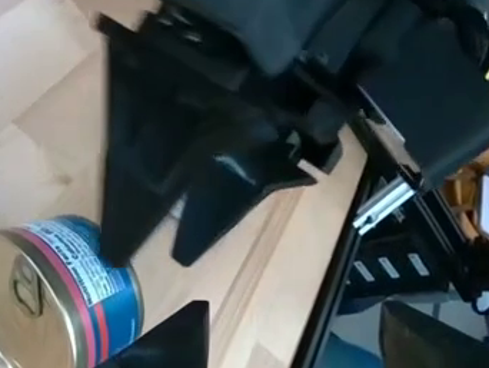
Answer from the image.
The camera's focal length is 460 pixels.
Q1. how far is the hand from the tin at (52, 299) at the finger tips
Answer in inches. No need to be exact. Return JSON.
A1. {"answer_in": 5}

